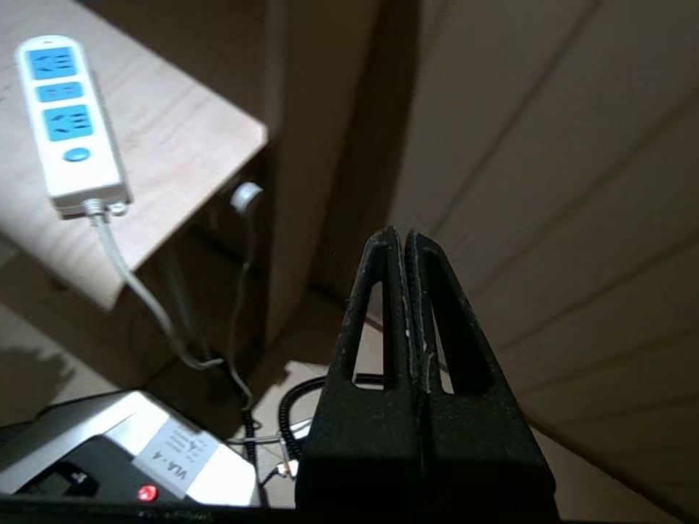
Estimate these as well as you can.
- more distant: pixel (63, 250) or pixel (678, 284): Pixel (678, 284).
- pixel (58, 308)-pixel (258, 193) closer to camera: Pixel (258, 193).
- pixel (558, 418) range from camera: 100.4 cm.
- nearer to lens (pixel (282, 118) / pixel (646, 208)): Pixel (282, 118).
